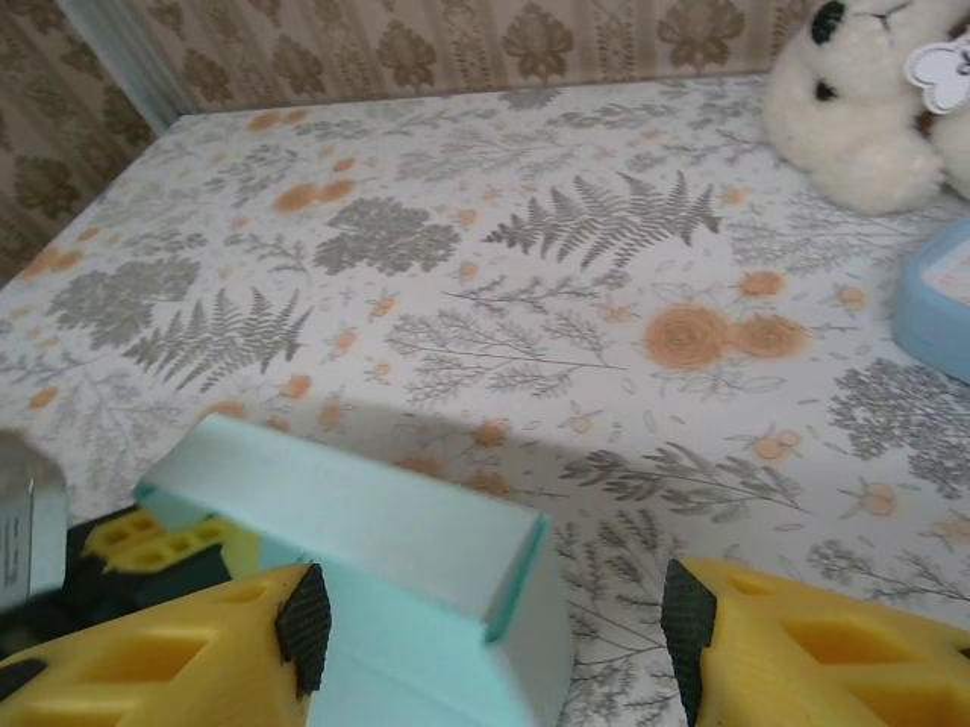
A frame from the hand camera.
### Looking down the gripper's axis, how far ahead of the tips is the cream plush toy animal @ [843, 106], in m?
about 0.281 metres

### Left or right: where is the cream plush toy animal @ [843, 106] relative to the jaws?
right

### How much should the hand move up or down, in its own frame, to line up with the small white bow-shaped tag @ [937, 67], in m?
0.081 metres up

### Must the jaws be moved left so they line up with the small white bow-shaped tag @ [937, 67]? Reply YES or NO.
NO

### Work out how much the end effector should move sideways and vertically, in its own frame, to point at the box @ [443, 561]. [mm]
14 millimetres to the left, 50 millimetres down

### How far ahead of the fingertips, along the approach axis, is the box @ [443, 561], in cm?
about 5.8 centimetres

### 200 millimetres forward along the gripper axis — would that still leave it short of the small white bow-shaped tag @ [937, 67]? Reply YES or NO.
YES

